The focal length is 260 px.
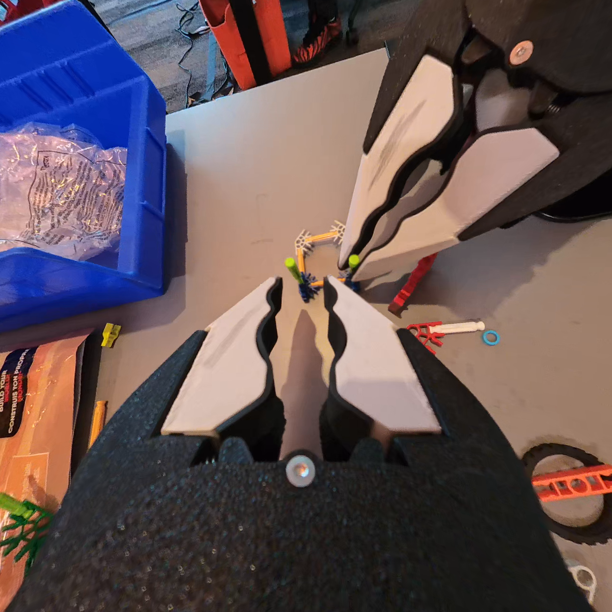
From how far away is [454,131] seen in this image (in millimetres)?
108

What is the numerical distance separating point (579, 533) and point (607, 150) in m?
0.175

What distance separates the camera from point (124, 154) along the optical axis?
9.12 inches

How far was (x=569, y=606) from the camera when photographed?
0.039 metres

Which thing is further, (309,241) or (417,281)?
(309,241)

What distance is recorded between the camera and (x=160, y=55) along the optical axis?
5.218 ft

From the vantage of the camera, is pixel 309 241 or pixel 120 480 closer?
pixel 120 480

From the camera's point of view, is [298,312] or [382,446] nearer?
[382,446]

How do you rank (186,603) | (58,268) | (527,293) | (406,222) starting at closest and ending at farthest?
1. (186,603)
2. (406,222)
3. (58,268)
4. (527,293)

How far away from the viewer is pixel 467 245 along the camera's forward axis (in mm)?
187

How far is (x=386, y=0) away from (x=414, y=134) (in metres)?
1.943

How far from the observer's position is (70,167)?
0.725ft

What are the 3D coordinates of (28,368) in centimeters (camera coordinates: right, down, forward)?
(-22.3, 5.0, 20.9)

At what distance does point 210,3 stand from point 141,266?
185.7 cm

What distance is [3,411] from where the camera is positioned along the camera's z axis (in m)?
0.206

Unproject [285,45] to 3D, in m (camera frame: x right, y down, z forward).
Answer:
(-0.092, -1.237, 1.229)

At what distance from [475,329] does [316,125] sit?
0.228 meters

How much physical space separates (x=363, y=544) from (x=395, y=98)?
0.152 m

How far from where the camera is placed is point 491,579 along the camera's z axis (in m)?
0.039

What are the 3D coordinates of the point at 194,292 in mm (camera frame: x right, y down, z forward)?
(-94, -12, 221)

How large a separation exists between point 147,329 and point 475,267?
0.261 m

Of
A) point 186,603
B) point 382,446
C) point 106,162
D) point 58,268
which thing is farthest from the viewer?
point 106,162

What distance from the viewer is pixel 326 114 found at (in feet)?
0.816
